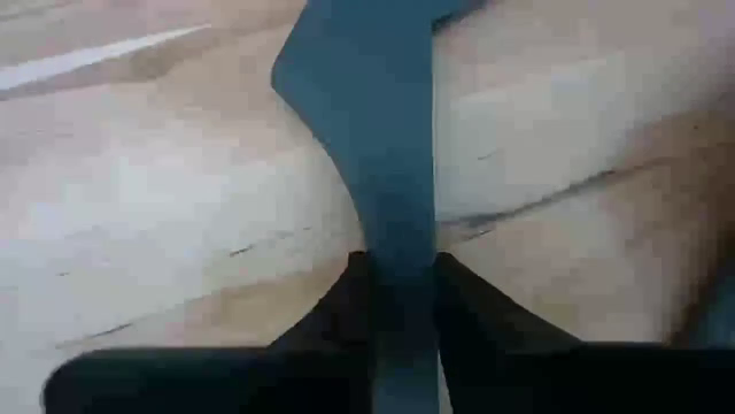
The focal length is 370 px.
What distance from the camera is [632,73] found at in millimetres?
103

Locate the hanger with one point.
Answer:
(395, 219)

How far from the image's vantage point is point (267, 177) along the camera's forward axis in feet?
0.34

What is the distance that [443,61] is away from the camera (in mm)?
106

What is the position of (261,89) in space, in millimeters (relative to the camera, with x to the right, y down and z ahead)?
(-30, -33, 103)

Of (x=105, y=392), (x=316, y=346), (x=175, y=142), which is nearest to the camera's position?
(x=105, y=392)

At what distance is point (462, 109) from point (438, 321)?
0.193 feet

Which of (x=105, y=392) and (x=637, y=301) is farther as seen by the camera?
(x=637, y=301)

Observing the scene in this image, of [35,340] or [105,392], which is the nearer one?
[105,392]

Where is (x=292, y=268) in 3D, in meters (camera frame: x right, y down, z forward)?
(-0.021, 0.016, 0.102)

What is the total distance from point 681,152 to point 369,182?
9.2cm

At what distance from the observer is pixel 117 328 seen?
0.354ft

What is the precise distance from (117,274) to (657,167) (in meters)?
0.16

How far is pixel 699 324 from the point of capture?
115mm

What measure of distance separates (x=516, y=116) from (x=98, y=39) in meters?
0.12

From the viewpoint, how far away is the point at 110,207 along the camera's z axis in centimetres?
10.6

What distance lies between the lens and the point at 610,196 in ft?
0.36

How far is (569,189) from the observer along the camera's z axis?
4.15 inches
